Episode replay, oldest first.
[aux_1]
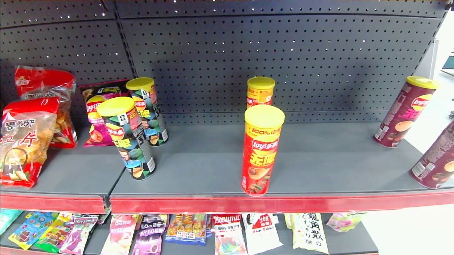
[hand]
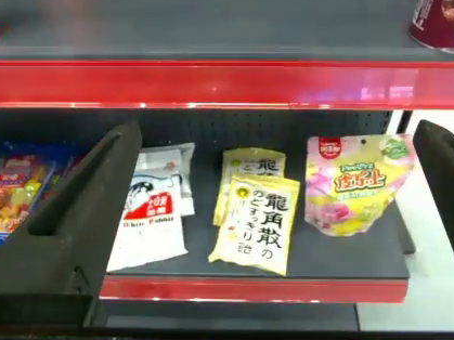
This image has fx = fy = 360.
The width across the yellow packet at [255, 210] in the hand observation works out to 12.1 centimeters.
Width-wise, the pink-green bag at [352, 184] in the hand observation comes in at 15.8 centimeters.
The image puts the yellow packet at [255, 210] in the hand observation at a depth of 65.9 centimeters.
